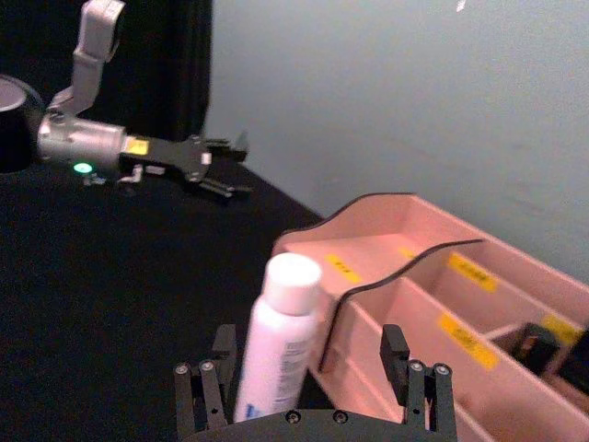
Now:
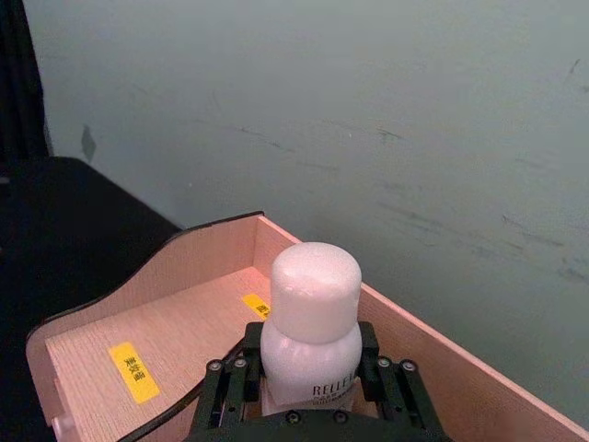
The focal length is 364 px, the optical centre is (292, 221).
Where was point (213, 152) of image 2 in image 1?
[363, 155]
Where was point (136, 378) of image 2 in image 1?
[345, 272]
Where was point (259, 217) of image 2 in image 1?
[412, 197]
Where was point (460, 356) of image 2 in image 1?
[571, 285]
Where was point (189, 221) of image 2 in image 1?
[327, 207]
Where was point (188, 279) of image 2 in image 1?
[361, 230]
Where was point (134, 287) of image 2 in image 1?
[334, 225]
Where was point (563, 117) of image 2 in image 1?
out of view
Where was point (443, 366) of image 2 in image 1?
[556, 294]
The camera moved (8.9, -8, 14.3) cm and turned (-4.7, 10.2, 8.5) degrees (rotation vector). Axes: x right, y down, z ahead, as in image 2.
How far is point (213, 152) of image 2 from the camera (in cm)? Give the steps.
Match in image 1: (363, 155)
Lens distortion: small
With the camera's turn undone = (363, 155) rotated by (4.7, -10.2, -8.5) degrees = (286, 120)
Disparity in x = 286 - 213 = 73 px
Pixels from centre = 286 - 292 = -6 px
Depth = (focal length × move right - pixels from centre × move ahead) / disparity = (364 × 8.9 - (-6) × 14.3) / 73 = (3239.6 - (-85.8)) / 73 = 3325.4 / 73 = 45.6 cm
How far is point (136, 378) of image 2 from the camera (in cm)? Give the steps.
Match in image 1: (345, 272)
Lens distortion: small
With the camera's turn undone = (345, 272) rotated by (4.7, -10.2, -8.5) degrees = (284, 238)
Disparity in x = 284 - 136 = 148 px
Pixels from centre = 284 - 292 = -8 px
Depth = (focal length × move right - pixels from centre × move ahead) / disparity = (364 × 8.9 - (-8) × 14.3) / 148 = (3239.6 - (-114.4)) / 148 = 3354 / 148 = 22.7 cm
